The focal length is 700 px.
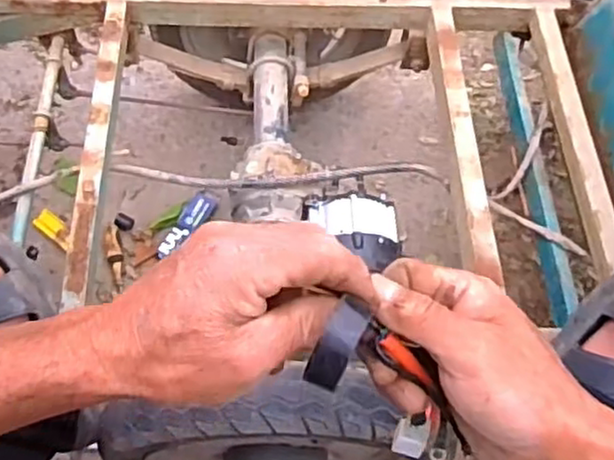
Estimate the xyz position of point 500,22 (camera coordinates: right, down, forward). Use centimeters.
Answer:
(30.0, -32.4, 111.6)

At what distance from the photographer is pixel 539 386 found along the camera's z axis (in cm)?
33.1

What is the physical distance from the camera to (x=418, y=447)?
0.425 metres

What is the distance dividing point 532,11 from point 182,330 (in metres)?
0.977

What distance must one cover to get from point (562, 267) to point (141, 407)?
1.844 feet

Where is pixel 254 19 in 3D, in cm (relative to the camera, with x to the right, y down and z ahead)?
(-8.6, -34.0, 111.3)

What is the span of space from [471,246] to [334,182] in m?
0.226

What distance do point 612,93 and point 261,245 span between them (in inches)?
35.67

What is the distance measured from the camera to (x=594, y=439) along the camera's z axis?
1.082 ft

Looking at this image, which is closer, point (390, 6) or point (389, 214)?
point (389, 214)

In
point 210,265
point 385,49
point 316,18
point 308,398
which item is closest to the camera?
point 210,265

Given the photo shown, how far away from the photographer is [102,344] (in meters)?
0.311

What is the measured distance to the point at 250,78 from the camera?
47.18 inches

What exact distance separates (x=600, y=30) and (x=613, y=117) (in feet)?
0.493

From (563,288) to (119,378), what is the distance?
73.3 cm

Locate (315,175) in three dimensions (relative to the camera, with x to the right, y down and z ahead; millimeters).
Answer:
(11, -79, 1006)

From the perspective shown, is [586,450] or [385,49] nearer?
[586,450]

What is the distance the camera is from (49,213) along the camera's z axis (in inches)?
49.54

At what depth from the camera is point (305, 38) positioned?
3.991 feet

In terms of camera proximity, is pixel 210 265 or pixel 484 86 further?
pixel 484 86

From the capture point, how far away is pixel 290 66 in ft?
3.875

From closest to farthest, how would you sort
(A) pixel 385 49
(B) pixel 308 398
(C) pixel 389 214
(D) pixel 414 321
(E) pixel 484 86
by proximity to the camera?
(D) pixel 414 321
(B) pixel 308 398
(C) pixel 389 214
(A) pixel 385 49
(E) pixel 484 86

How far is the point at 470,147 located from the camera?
3.144 ft
